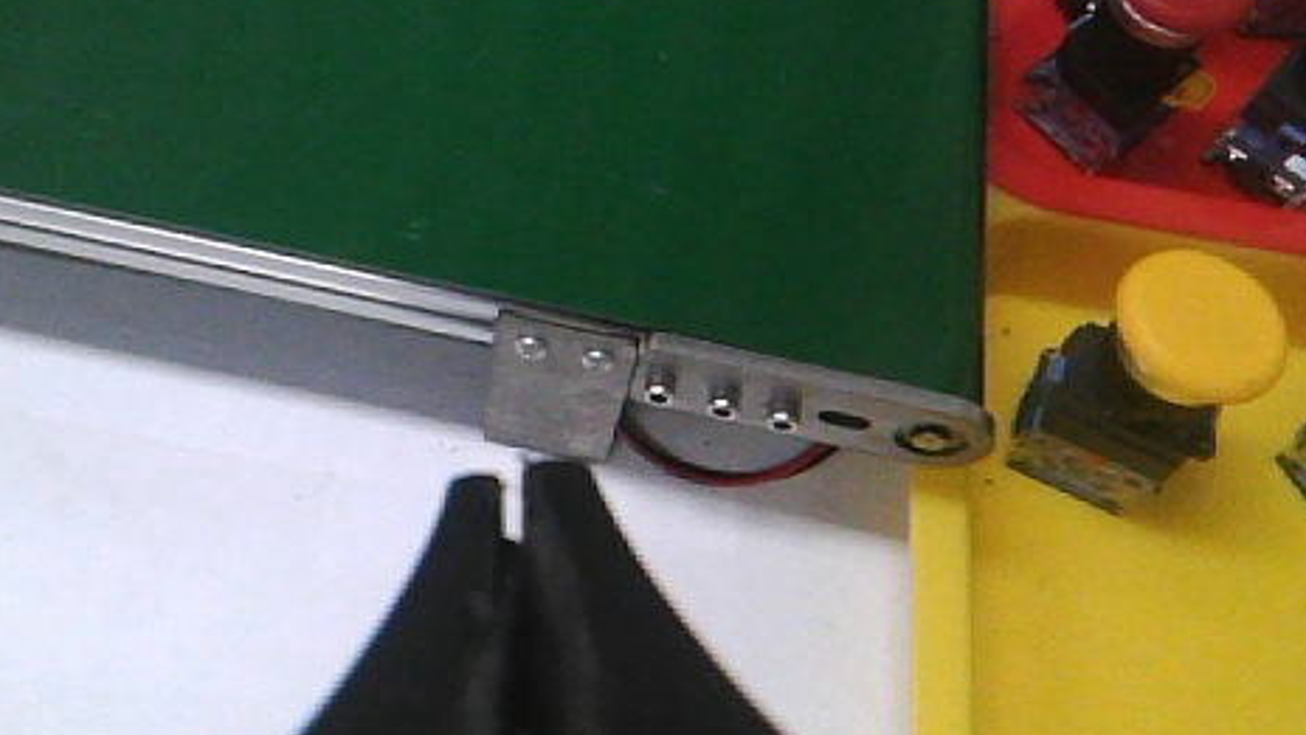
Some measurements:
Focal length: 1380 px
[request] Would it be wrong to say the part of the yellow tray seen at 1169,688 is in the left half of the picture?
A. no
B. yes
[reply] B. yes
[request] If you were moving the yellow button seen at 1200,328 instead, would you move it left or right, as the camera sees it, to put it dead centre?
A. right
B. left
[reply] B. left
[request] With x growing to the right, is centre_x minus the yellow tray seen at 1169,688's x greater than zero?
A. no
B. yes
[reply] A. no
